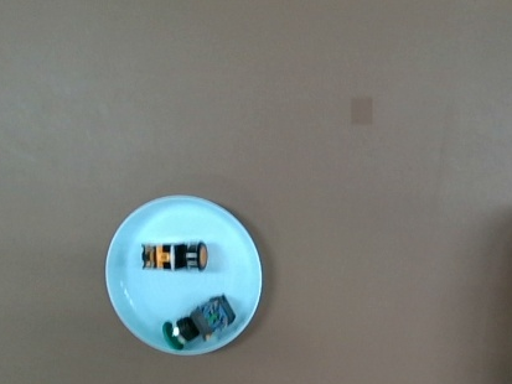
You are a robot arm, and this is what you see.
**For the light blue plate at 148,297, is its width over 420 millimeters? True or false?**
false

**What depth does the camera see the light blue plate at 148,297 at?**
578 millimeters, roughly.

